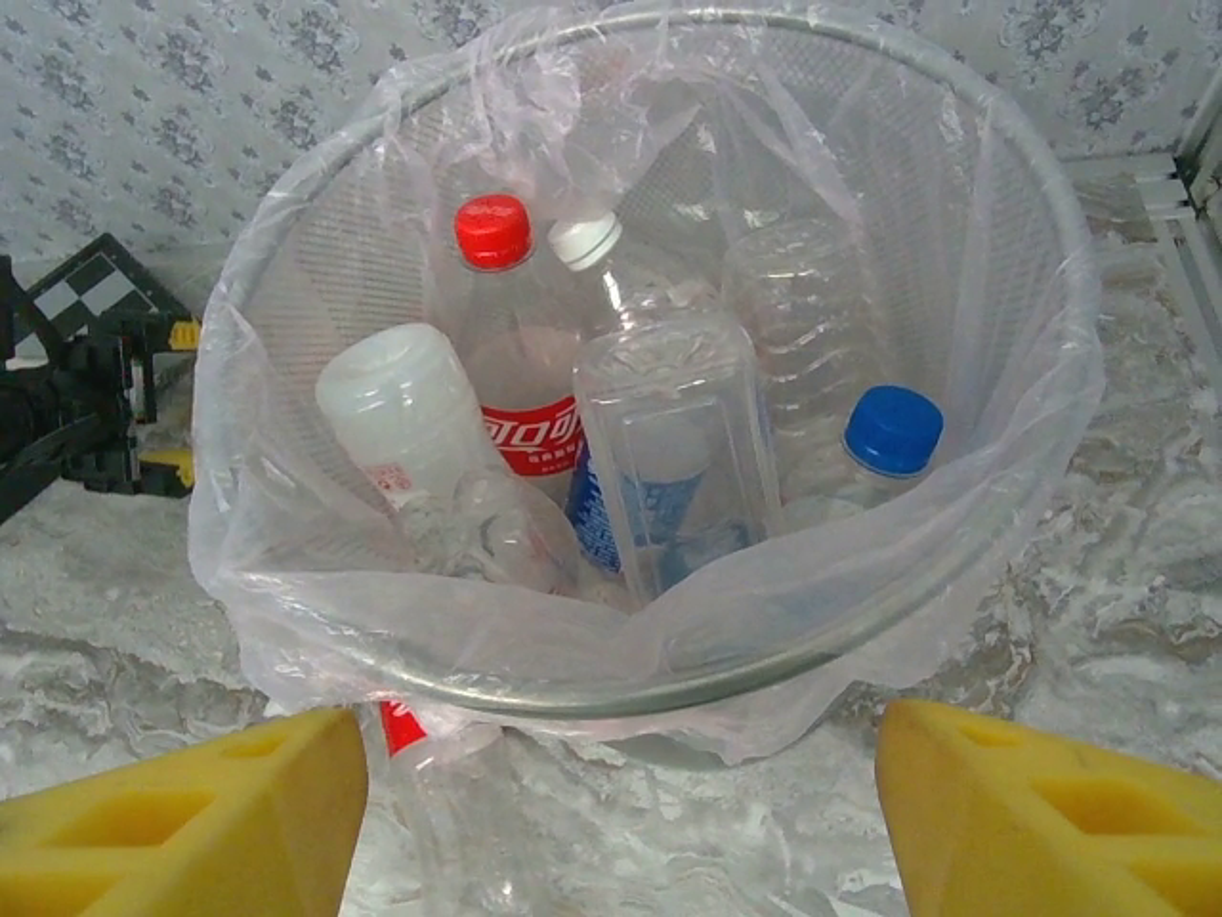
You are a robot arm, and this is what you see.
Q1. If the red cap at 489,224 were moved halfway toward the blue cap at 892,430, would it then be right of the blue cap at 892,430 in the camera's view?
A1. no

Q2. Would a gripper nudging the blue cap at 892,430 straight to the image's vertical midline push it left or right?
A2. left

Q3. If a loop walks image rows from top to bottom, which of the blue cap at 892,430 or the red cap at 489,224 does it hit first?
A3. the red cap

